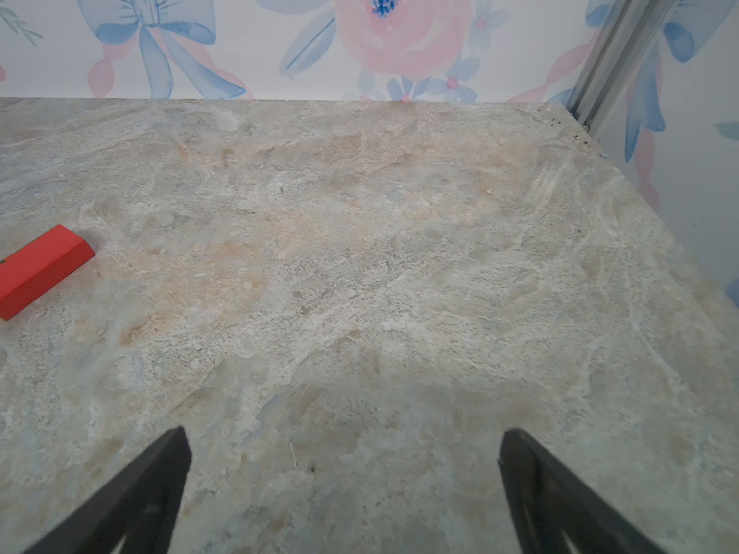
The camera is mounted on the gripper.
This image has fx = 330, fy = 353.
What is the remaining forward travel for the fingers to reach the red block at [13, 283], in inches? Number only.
4.4
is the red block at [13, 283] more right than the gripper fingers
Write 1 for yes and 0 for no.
0
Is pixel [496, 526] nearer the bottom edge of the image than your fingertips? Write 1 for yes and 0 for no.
1
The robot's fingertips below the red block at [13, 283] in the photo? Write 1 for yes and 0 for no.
1
